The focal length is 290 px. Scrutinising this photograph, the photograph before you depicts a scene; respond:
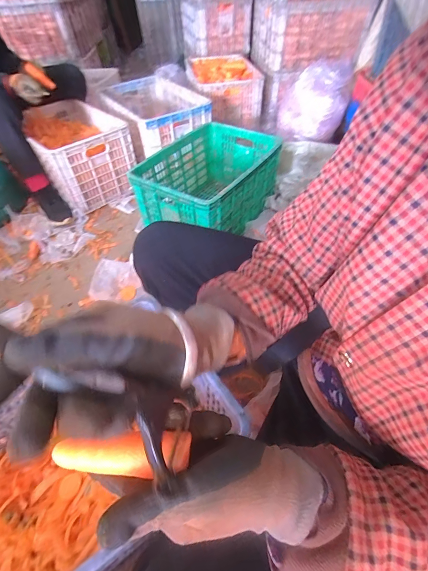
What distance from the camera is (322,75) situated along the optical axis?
3.589 feet

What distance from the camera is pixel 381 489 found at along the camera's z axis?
21.2cm

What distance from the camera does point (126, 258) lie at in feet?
3.44

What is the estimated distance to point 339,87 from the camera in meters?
1.11

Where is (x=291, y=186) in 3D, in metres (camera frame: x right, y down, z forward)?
(0.322, -0.412, 1.197)

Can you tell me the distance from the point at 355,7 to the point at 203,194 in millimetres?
1153

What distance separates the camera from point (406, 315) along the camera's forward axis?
202 millimetres

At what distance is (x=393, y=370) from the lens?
21.5 cm

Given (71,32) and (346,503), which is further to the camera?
(71,32)

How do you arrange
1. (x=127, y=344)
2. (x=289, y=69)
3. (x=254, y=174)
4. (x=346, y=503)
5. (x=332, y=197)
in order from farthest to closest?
1. (x=289, y=69)
2. (x=254, y=174)
3. (x=332, y=197)
4. (x=346, y=503)
5. (x=127, y=344)

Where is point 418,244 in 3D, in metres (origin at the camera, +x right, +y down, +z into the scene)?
(0.140, -0.028, 0.196)

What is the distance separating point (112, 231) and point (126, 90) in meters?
0.85

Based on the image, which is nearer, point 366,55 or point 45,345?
point 45,345

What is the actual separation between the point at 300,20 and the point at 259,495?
1.84 metres

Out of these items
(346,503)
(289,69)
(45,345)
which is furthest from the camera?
(289,69)

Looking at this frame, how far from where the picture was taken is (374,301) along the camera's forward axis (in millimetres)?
224

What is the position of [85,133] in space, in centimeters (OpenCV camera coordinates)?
(-58.5, -69.4, 130.7)

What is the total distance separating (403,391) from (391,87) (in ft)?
0.74

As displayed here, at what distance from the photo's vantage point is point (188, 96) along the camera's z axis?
1.44 metres

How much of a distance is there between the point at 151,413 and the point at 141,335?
51 millimetres

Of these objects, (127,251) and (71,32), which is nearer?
(127,251)

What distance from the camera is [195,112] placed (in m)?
1.24

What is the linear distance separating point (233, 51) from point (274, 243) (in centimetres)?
195.9
